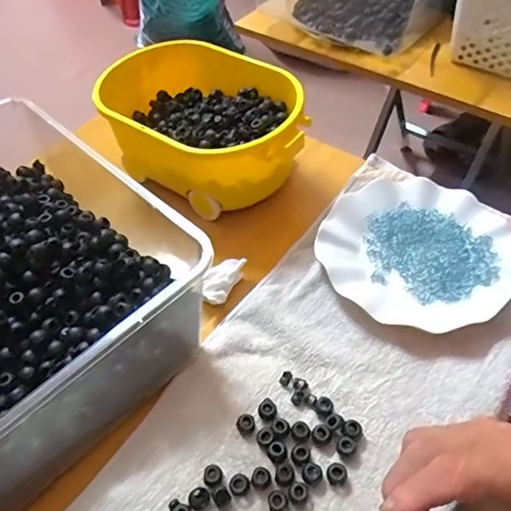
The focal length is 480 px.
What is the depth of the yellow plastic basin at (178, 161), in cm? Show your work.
Opposite edges: (91, 97), (304, 97)
Physical size: about 24.3 cm
Apparent size = 304 - 91 = 213 px
Distance from the camera = focal length * physical size / apparent size = 480 * 24.3 / 213 = 54.8 cm
